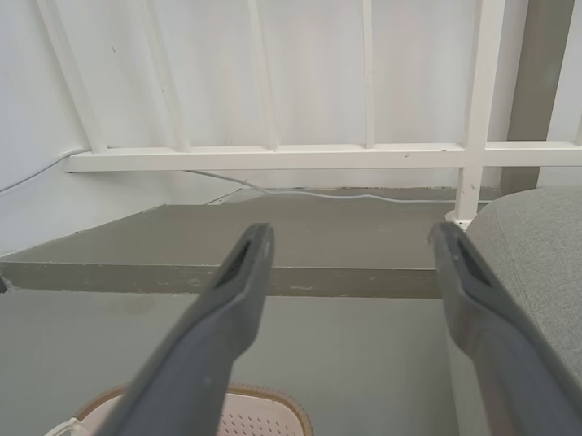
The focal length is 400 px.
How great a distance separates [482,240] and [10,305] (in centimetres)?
96.4

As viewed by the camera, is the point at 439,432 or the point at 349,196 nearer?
the point at 439,432

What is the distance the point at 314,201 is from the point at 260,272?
0.922m

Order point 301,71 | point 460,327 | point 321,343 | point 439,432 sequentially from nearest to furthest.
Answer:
point 460,327 → point 439,432 → point 321,343 → point 301,71

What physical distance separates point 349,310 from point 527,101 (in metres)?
0.640

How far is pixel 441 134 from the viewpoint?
0.979 m

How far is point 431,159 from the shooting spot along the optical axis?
0.753 meters

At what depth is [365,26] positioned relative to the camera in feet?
2.178

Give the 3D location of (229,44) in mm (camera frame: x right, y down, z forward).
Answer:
(-144, -417, 961)

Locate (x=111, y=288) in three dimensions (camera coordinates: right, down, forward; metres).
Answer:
(-0.380, 0.151, 0.908)

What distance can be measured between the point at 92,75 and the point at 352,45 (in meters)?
0.576

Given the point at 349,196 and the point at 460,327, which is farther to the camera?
the point at 349,196

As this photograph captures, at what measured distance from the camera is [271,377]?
666mm

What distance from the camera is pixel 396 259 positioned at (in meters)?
0.770

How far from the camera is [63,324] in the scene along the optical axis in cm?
84.5

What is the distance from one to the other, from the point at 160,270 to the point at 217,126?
42.4 centimetres

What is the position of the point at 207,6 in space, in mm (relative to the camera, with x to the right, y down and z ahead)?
(-192, -488, 925)

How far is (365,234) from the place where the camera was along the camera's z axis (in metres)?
0.854

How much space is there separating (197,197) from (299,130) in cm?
33.2

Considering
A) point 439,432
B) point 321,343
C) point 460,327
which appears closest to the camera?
point 460,327

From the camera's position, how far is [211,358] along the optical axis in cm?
7.8

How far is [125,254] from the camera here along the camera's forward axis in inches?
35.67
